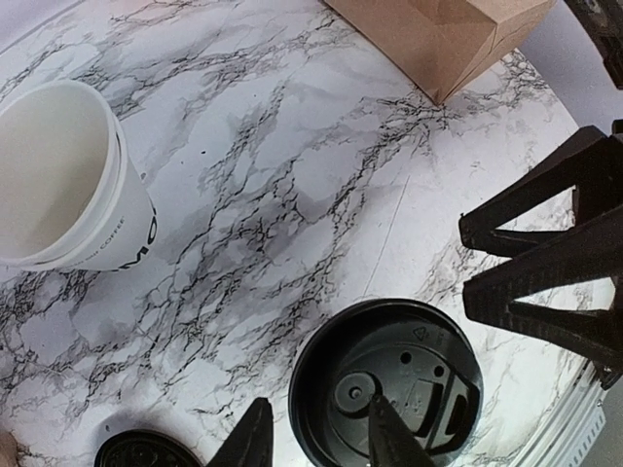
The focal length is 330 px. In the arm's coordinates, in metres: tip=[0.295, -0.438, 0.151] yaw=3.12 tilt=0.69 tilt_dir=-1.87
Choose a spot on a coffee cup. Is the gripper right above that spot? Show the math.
Coffee cup: at (115, 209)
Going straight down, the gripper lands at: (306, 393)
Error right in the picture ~ -0.085 m
Error up in the picture ~ 0.075 m
Picture right, in the arm's axes = (cos(yaw), sin(yaw)) = (cos(3.12), sin(3.12)) = (-1.000, 0.022)
Picture up, in the arm's axes = (-sin(yaw), cos(yaw)) = (-0.022, -1.000)
Move = error right * picture right + error up * picture up = -0.085 * (-1.000, 0.022) + 0.075 * (-0.022, -1.000) = (0.083, -0.077) m
New position = tip + move = (0.295, -0.438) + (0.083, -0.077) = (0.378, -0.515) m
Distance to move = sqrt(0.083**2 + (-0.077)**2) = 0.113 m
Lined up (within 0.02 m)? 0.113 >= 0.02, so no
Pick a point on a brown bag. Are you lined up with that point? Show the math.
Brown bag: at (438, 39)
Going straight down, the gripper lands at: (306, 393)
Error right in the picture ~ 0.139 m
Error up in the picture ~ 0.276 m
Picture right, in the arm's axes = (cos(yaw), sin(yaw)) = (cos(3.12), sin(3.12)) = (-1.000, 0.022)
Picture up, in the arm's axes = (-sin(yaw), cos(yaw)) = (-0.022, -1.000)
Move = error right * picture right + error up * picture up = 0.139 * (-1.000, 0.022) + 0.276 * (-0.022, -1.000) = (-0.145, -0.273) m
New position = tip + move = (0.295, -0.438) + (-0.145, -0.273) = (0.150, -0.711) m
Distance to move = sqrt((-0.145)**2 + (-0.273)**2) = 0.309 m
Lined up (within 0.02 m)? 0.309 >= 0.02, so no
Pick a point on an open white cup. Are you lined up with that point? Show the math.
Open white cup: at (58, 185)
Going straight down, the gripper lands at: (306, 393)
Error right in the picture ~ -0.149 m
Error up in the picture ~ 0.104 m
Picture right, in the arm's axes = (cos(yaw), sin(yaw)) = (cos(3.12), sin(3.12)) = (-1.000, 0.022)
Picture up, in the arm's axes = (-sin(yaw), cos(yaw)) = (-0.022, -1.000)
Move = error right * picture right + error up * picture up = -0.149 * (-1.000, 0.022) + 0.104 * (-0.022, -1.000) = (0.147, -0.107) m
New position = tip + move = (0.295, -0.438) + (0.147, -0.107) = (0.442, -0.545) m
Distance to move = sqrt(0.147**2 + (-0.107)**2) = 0.182 m
Lined up (within 0.02 m)? 0.182 >= 0.02, so no
